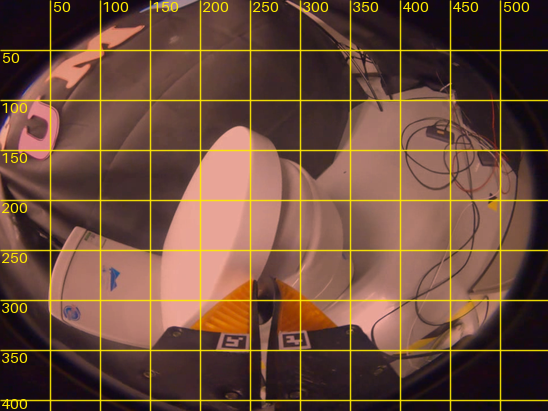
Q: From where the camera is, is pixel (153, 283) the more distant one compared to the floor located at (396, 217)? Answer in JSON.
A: {"estimate": false}
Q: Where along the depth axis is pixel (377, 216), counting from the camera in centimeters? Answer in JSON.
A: {"estimate_cm": 47.4}
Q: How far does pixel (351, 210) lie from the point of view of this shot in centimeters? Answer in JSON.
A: {"estimate_cm": 54.6}
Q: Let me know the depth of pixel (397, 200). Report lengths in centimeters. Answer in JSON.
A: {"estimate_cm": 44.7}
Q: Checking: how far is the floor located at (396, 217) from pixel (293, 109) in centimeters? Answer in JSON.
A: {"estimate_cm": 50.0}
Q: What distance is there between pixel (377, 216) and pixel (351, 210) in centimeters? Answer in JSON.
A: {"estimate_cm": 9.2}
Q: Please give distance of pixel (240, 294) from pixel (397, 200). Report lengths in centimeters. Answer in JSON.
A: {"estimate_cm": 50.9}
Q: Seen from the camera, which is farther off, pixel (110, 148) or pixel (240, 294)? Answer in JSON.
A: {"estimate": "pixel (110, 148)"}
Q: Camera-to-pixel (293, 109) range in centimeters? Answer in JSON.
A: {"estimate_cm": 55.5}
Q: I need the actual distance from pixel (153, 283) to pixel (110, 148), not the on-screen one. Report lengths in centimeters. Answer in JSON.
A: {"estimate_cm": 50.4}
